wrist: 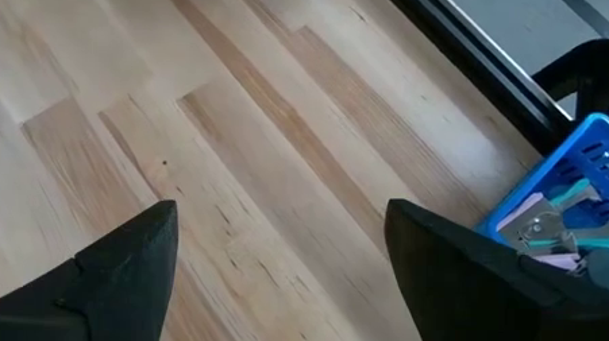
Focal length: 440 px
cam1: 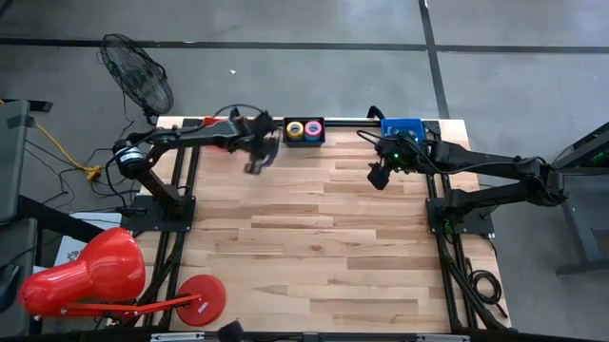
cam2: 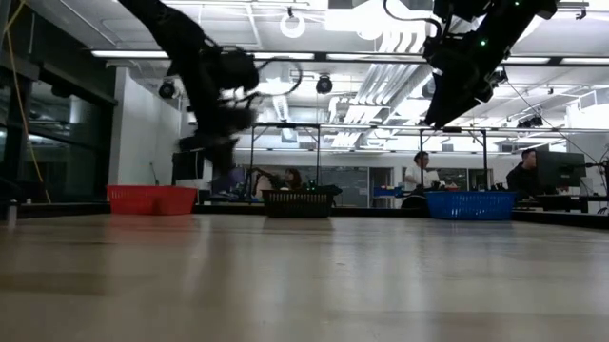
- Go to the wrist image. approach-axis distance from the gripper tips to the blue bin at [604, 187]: 0.152 m
